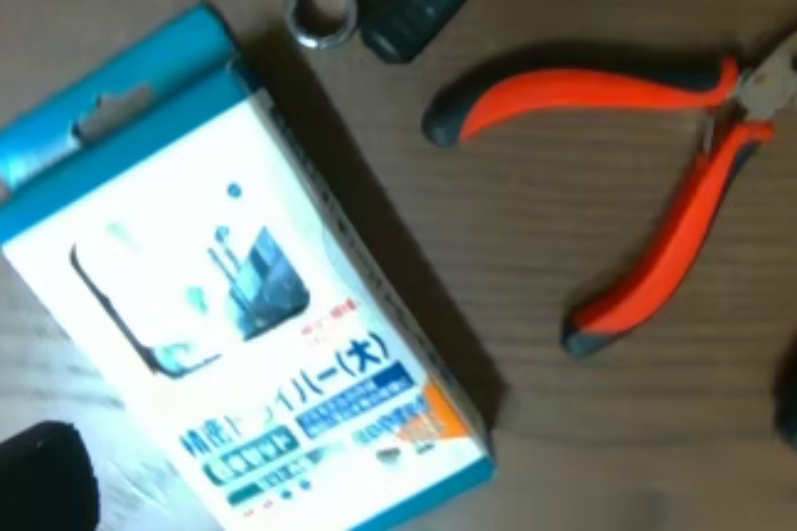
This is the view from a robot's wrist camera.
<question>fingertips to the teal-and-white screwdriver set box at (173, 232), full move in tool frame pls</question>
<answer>Left: 7.0 centimeters, down: 2.0 centimeters and forward: 10.4 centimeters</answer>
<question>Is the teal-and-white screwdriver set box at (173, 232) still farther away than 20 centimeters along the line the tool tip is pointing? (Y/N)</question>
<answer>N</answer>
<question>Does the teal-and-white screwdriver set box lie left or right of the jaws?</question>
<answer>Left</answer>
